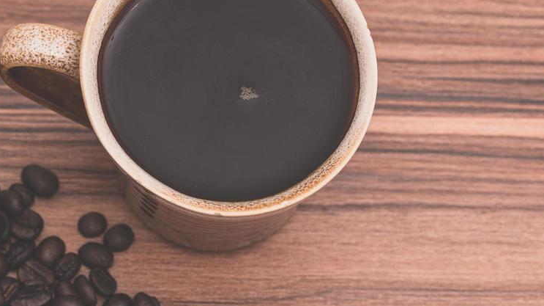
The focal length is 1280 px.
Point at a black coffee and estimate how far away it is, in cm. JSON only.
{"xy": [228, 80], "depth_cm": 37.0}
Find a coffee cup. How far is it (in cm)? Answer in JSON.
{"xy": [249, 106], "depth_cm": 36.9}
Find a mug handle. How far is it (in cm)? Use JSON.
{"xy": [44, 67], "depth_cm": 36.2}
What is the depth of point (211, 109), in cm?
36.8
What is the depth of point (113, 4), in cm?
36.6
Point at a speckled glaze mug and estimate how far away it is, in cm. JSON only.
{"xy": [77, 86], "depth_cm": 37.7}
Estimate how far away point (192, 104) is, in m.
0.369
